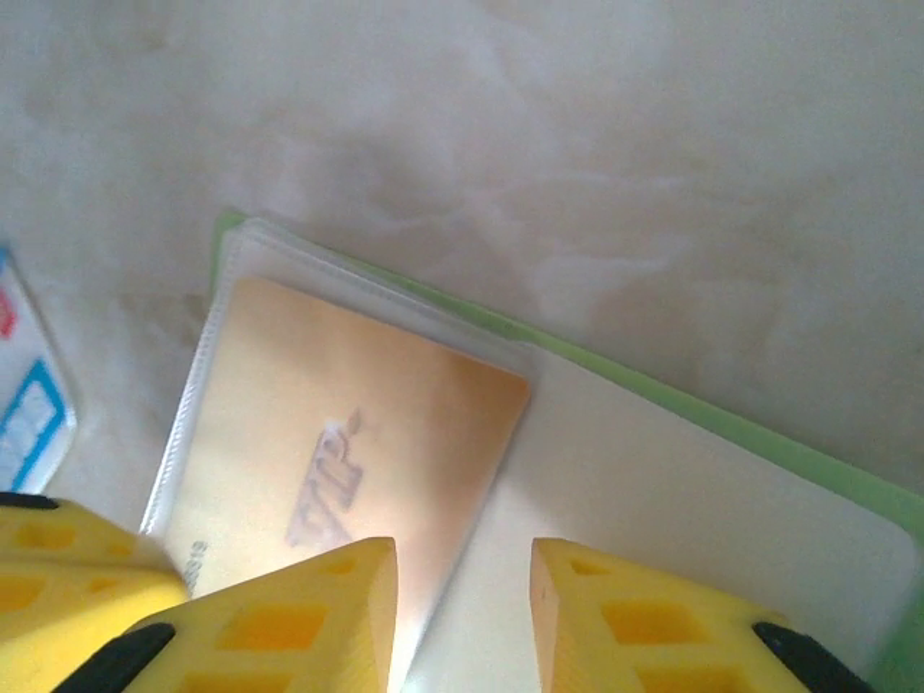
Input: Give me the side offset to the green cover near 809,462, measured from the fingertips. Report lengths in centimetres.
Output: It comes to 5.0 centimetres to the right.
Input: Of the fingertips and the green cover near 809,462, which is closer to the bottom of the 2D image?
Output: The fingertips are closer to the bottom edge than the green cover near 809,462.
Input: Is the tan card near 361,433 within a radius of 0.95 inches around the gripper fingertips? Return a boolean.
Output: False
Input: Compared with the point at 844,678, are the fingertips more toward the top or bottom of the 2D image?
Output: The fingertips are closer to the top edge than the point at 844,678.
